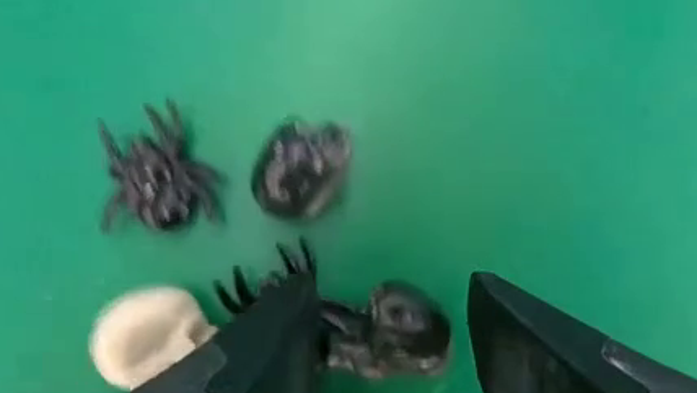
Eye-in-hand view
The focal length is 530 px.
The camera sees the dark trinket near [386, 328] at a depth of 10 centimeters.
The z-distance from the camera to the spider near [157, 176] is 11 centimeters.
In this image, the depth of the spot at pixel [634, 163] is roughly 11 centimeters.
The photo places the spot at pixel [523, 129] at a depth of 11 centimeters.
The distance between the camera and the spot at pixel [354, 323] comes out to 10 centimeters.
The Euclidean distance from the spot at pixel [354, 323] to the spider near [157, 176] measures 5 centimeters.
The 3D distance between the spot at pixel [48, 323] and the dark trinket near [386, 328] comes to 7 centimeters.
